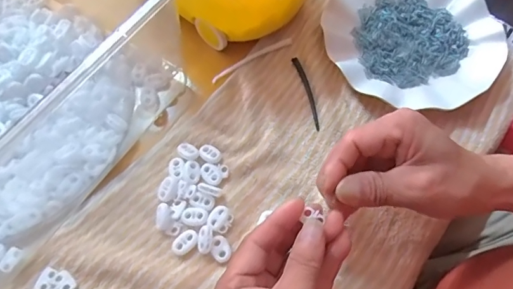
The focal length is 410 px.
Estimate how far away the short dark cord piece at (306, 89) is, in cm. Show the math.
Endpoints: (293, 57), (319, 130)
Actual size ≈ 7.8 cm
Size in pixels = √((319 − 293)² + (130 − 57)²) = 77 px
Distance = focal length × actual size / size in pixels = 410 × 7.8 / 77 = 41.5 cm
